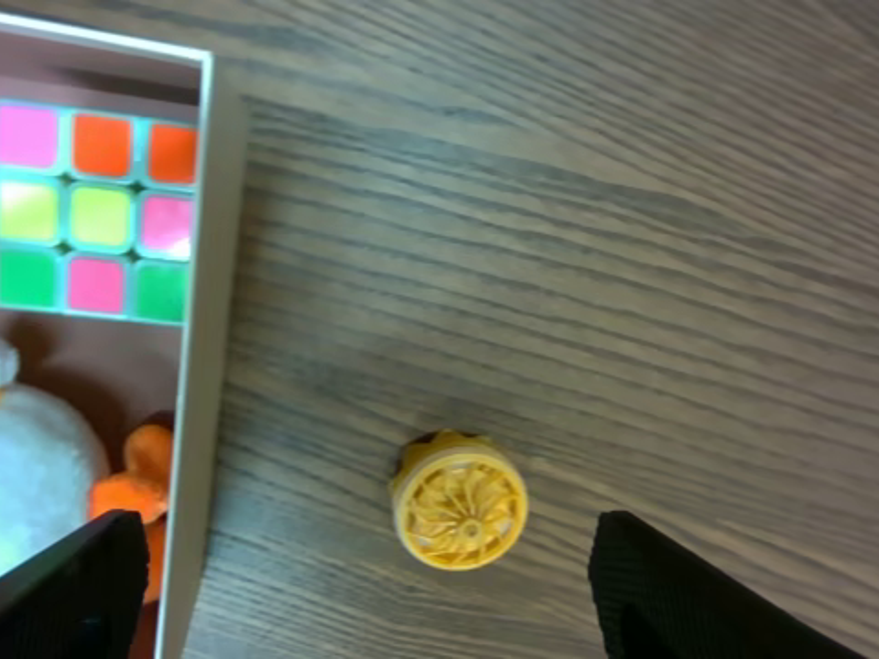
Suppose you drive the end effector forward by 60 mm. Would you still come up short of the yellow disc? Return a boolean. True
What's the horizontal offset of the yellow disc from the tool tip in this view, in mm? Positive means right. +36
